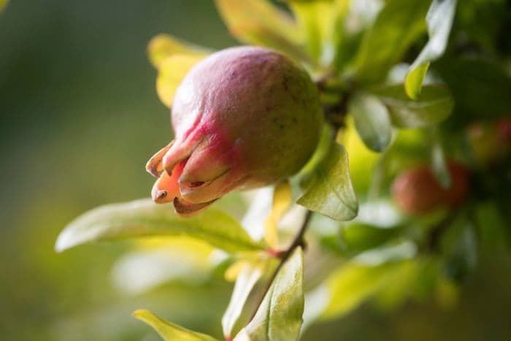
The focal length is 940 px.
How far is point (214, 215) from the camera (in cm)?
27.4
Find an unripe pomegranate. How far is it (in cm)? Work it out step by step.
Position in the image: (236, 127)
Opposite edges: (153, 198), (304, 70)
Size in pixels = √((304 - 153)² + (198 - 70)²) = 198 px
True size ≈ 5.0 cm
Distance from the camera = focal length × true size / size in pixels = 940 × 5.0 / 198 = 23.7 cm
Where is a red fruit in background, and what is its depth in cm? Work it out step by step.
Position in the image: (429, 189)
Opposite edges: (392, 195), (468, 183)
Size in pixels = √((468 - 392)² + (195 - 183)²) = 77 px
True size ≈ 2.5 cm
Distance from the camera = focal length × true size / size in pixels = 940 × 2.5 / 77 = 30.5 cm
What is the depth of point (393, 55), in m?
0.274
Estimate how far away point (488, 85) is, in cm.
28.6
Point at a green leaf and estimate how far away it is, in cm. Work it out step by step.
Position in the image: (155, 225)
Opposite edges: (68, 224), (263, 247)
Size in pixels = √((263 - 68)² + (247 - 224)²) = 196 px
True size ≈ 5.6 cm
Distance from the camera = focal length × true size / size in pixels = 940 × 5.6 / 196 = 26.9 cm
